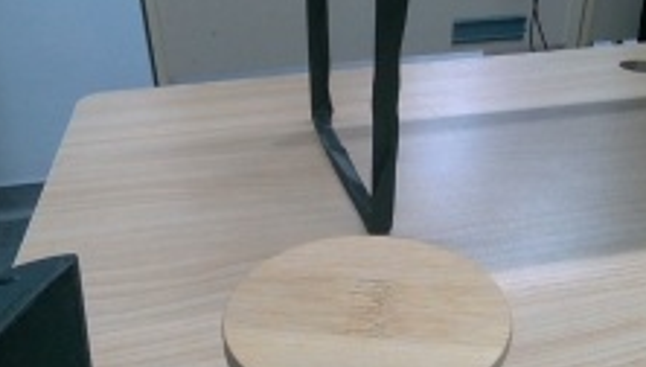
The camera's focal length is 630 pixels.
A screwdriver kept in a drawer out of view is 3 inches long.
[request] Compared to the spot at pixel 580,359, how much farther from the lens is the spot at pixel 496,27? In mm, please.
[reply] 1558 millimeters farther.
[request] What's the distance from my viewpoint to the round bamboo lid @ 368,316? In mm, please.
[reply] About 152 millimeters from the camera.
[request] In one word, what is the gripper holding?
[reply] nothing
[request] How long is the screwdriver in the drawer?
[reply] 3 inches
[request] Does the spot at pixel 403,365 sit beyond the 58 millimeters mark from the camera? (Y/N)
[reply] Y
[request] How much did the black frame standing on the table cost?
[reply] can't tell from the photo
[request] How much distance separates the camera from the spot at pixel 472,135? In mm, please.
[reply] Roughly 509 millimeters.
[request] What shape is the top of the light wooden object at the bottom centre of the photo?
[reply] round, like a disc
